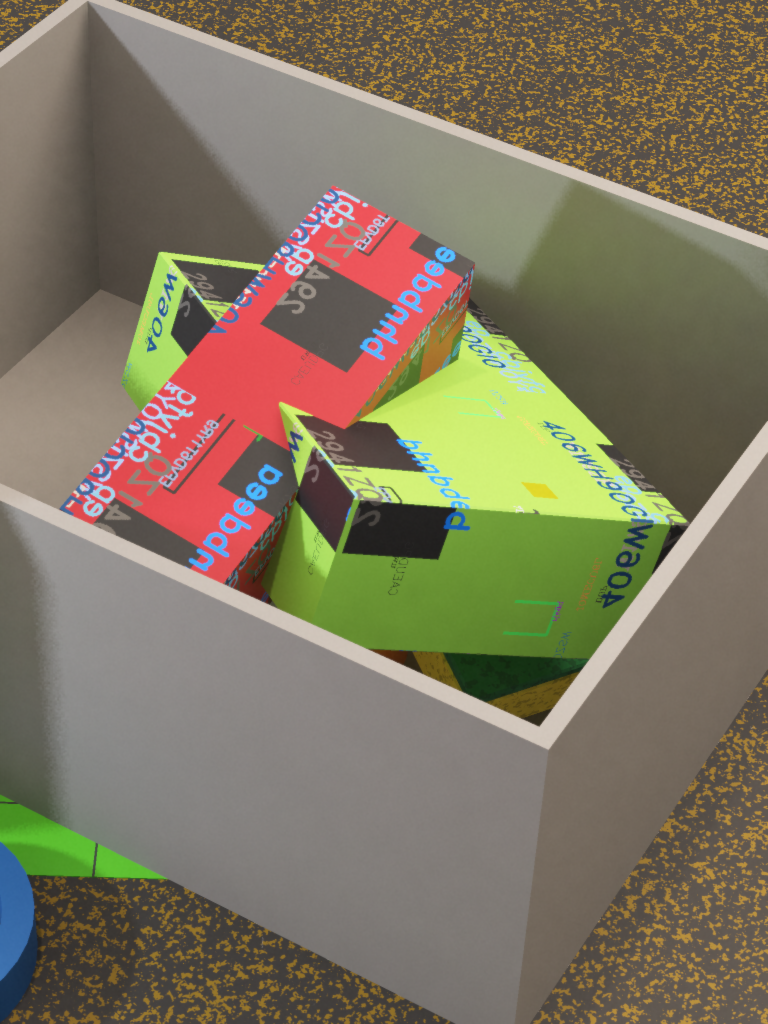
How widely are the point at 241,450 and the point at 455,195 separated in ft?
0.717

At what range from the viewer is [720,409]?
3.705 ft

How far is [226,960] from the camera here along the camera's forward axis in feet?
3.281

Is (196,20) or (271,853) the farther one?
(196,20)

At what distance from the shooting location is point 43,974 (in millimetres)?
992

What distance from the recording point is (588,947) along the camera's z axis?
1.011 m

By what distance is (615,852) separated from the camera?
3.285 ft

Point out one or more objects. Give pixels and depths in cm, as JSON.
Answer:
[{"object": "box", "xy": [439, 496], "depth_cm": 95.2}]

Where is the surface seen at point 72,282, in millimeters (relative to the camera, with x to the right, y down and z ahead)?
(-153, -113, 1269)

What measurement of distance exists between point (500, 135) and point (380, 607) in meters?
0.520

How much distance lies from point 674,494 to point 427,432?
208 mm

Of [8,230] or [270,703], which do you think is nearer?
[270,703]

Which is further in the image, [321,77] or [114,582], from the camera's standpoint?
[321,77]

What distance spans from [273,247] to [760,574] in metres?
0.306

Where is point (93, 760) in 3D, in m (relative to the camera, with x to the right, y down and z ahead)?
(-0.113, 0.097, 1.005)

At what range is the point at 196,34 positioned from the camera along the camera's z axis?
3.826ft

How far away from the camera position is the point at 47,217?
1.225 meters

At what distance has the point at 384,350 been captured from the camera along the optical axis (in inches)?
39.41
